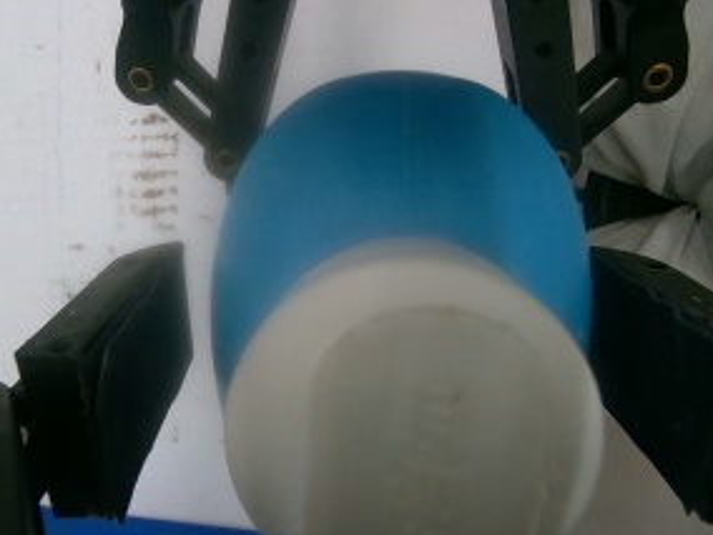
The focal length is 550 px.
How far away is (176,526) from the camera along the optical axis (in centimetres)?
35.1

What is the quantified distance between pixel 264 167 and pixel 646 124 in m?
0.442

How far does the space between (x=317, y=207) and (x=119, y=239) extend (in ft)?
0.962

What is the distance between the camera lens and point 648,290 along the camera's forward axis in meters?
0.083

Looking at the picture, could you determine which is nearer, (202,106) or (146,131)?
(202,106)

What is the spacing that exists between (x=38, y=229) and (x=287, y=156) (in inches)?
12.46

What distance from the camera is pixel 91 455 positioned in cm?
7.1

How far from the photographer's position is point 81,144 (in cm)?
32.9

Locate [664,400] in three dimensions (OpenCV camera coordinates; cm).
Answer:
(4.4, 1.9, 8.0)

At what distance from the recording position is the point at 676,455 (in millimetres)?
78

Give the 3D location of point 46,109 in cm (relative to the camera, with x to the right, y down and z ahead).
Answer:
(-19.4, -9.9, 32.8)

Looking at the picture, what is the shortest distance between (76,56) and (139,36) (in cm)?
27.5

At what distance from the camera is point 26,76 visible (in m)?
0.326

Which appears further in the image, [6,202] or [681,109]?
[681,109]

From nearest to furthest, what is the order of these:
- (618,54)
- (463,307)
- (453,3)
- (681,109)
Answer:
1. (463,307)
2. (618,54)
3. (453,3)
4. (681,109)

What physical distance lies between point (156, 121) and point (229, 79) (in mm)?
245

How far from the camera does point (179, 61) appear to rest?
0.349ft

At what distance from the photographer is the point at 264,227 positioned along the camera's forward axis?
0.083 m

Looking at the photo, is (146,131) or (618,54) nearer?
(618,54)

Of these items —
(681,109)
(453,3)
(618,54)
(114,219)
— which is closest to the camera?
(618,54)

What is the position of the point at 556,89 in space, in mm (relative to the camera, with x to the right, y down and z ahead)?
(33, -30, 93)

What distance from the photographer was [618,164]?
489mm

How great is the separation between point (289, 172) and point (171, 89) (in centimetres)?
4.0
